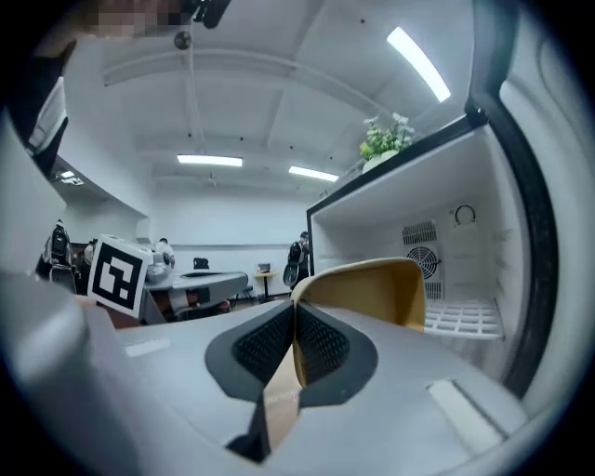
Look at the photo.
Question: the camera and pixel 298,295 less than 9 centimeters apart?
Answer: Nope.

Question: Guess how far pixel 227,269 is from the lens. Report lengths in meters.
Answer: 3.216 meters.

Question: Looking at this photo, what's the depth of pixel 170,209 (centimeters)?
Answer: 281.7 centimeters.

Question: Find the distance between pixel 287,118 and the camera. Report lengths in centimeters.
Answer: 212.5 centimeters.

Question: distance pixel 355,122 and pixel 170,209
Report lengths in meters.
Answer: 4.635 meters.

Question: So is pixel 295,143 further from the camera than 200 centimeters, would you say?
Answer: Yep.

